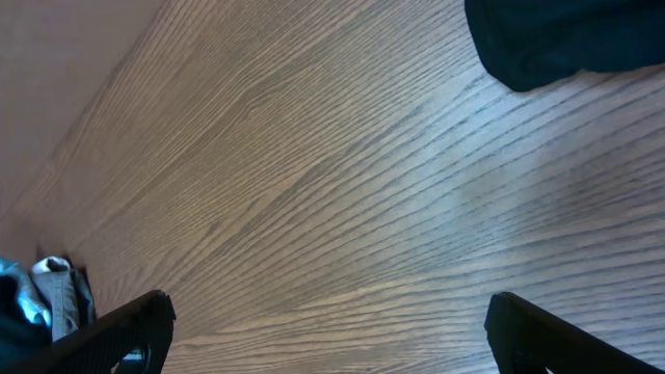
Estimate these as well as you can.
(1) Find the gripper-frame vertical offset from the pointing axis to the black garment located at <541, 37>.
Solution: 3 inches up
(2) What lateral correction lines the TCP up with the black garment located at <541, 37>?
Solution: 5 inches to the right
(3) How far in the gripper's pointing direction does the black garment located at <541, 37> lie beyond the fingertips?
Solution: Roughly 5 inches
